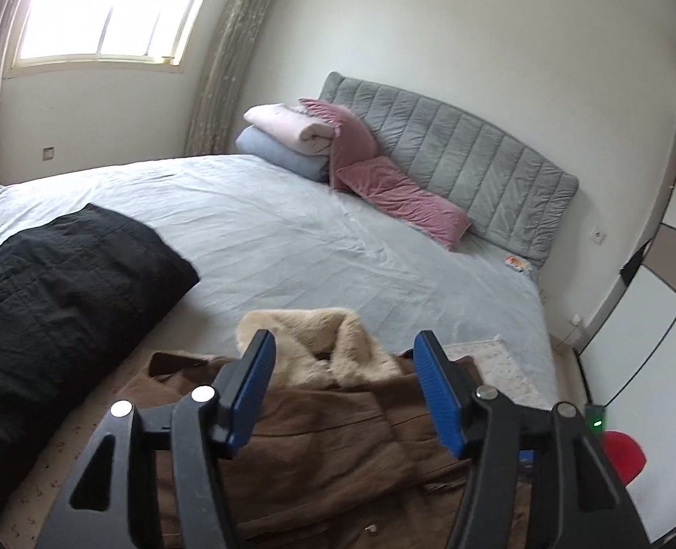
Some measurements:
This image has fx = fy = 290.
Euclidean distance the spot at (543, 292) to the grey headboard at (474, 164): 0.95m
the spot at (540, 187) to the spot at (347, 163) straight line: 1.13m
Euclidean distance the spot at (405, 228) to the spot at (284, 109): 0.95m
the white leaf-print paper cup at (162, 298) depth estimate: not found
